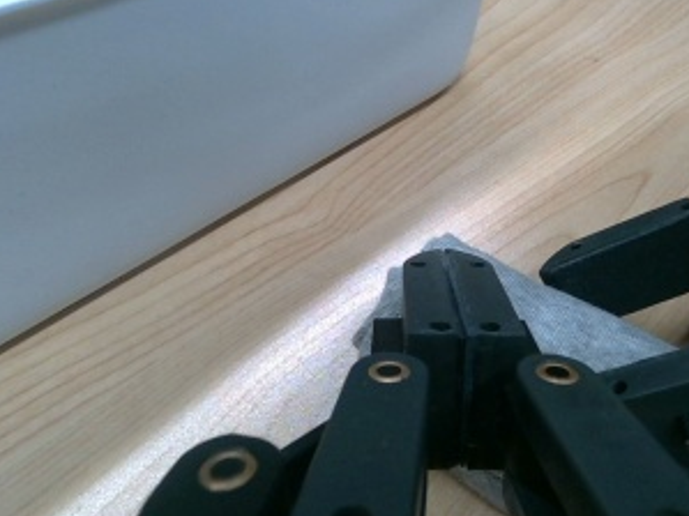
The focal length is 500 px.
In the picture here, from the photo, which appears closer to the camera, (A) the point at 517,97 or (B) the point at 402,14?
(B) the point at 402,14

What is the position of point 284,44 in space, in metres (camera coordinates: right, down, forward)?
(-0.015, -0.055, 0.132)

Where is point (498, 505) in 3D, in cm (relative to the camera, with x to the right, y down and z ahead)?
(3.4, 5.5, 10.6)

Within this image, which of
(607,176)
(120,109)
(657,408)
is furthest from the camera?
(607,176)

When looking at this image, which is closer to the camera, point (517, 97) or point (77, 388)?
point (77, 388)

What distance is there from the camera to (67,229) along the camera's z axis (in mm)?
125

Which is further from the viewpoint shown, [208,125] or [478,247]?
[478,247]

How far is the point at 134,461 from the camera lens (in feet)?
0.394

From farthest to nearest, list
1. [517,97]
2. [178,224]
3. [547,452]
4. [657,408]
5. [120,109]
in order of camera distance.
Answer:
[517,97] → [178,224] → [120,109] → [657,408] → [547,452]

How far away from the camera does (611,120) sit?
195 mm

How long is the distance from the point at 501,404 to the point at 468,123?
146 mm

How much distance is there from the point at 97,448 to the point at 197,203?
6.7 cm

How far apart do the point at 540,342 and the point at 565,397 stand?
0.125 ft

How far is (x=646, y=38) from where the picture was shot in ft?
0.769

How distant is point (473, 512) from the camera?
4.20 inches

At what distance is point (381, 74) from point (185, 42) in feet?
0.234

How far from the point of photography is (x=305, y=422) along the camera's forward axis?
124mm

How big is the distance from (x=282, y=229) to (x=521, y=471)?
112 mm

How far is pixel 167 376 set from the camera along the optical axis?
0.436 ft

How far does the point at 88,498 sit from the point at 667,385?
4.73 inches

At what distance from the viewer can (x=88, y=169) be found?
0.390ft

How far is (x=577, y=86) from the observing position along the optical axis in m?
0.210

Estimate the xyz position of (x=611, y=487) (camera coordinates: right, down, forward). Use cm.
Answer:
(2.6, 2.2, 4.6)
